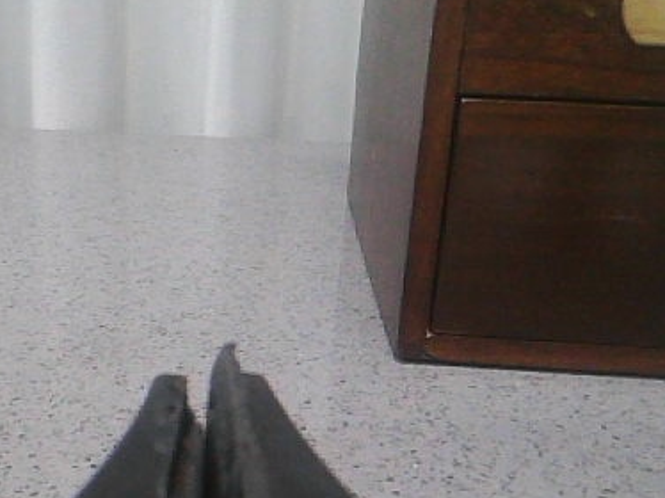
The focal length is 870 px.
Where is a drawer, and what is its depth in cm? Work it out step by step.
Pixel: (608, 224)
Endpoints: (605, 344), (620, 107)
Apparent size = sqrt((620 - 605)^2 + (344 - 107)^2) = 237 px
Physical size: about 9.9 cm
Depth = focal length * physical size / apparent size = 870 * 9.9 / 237 = 36.3 cm
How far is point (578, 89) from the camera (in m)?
0.334
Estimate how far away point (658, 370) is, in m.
0.369
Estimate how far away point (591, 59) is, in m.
0.330
